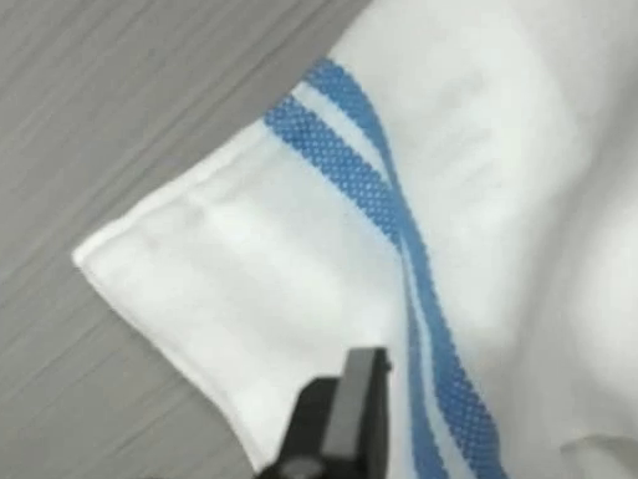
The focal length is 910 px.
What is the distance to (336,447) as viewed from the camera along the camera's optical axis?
0.13m

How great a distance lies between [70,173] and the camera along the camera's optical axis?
0.27 m

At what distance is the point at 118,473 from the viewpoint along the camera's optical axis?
30.3 centimetres

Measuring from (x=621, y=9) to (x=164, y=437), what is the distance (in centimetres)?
18.9

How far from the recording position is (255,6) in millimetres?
234

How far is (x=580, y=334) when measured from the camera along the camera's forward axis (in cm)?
20.8

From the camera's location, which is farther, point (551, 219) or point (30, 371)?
point (30, 371)

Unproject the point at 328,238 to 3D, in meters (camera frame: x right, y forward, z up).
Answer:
(0.003, 0.236, 0.000)

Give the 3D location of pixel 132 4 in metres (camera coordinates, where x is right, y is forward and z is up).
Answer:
(-0.046, 0.243, 0.059)

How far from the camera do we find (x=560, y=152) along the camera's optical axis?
193mm

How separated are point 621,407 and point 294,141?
10.3 centimetres

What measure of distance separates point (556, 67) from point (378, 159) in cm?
4.8

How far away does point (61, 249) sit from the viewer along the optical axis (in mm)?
276

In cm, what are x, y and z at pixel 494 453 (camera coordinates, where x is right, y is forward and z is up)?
(4.3, 22.0, -5.3)

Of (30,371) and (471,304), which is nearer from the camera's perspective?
(471,304)

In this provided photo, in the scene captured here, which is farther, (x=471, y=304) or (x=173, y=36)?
(x=173, y=36)

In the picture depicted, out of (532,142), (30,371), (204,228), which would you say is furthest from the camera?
(30,371)

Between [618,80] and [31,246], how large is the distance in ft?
0.57

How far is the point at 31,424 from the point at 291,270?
0.374ft

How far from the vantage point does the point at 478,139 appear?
19.9cm

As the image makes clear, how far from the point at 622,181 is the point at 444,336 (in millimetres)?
55

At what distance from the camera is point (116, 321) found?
0.926ft

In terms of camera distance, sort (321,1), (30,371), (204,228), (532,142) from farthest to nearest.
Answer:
(30,371), (204,228), (321,1), (532,142)
